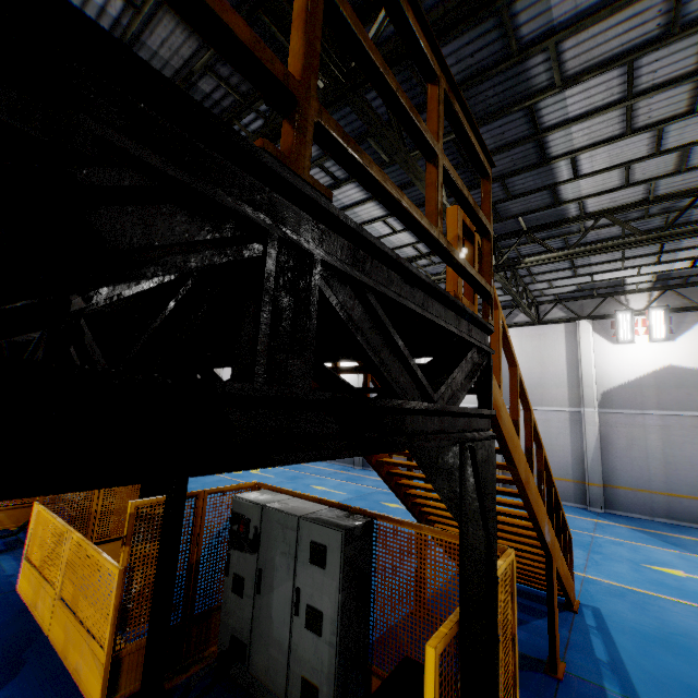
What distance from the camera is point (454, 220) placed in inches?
109

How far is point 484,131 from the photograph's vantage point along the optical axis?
276 inches

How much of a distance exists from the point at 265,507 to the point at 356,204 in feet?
26.2

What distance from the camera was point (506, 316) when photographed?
17750 millimetres

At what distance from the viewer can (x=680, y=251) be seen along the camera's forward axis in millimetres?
11227

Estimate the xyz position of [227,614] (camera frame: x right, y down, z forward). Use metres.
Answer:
(-1.68, 3.66, 4.82)

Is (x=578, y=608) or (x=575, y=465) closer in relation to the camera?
(x=578, y=608)

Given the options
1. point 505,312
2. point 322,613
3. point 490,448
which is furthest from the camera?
point 505,312

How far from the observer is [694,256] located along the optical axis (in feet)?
38.3

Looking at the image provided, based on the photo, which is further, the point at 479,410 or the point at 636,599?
the point at 636,599

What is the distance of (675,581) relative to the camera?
8.12 m

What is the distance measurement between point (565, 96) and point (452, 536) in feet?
24.4

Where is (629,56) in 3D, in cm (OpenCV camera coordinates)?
(432, -450, 536)

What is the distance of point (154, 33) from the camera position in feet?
17.9

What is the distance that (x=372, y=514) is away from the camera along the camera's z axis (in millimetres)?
4504

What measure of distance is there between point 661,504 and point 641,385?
4.49 metres

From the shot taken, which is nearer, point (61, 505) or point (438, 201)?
point (438, 201)

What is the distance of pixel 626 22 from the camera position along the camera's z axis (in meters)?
4.98

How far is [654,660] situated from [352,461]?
1726 centimetres

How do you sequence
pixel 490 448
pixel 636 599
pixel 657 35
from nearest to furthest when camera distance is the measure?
1. pixel 490 448
2. pixel 657 35
3. pixel 636 599

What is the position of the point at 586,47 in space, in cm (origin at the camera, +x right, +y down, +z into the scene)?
(363, -461, 534)

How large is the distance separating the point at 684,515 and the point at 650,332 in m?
6.87

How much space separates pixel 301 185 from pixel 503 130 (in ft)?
25.6
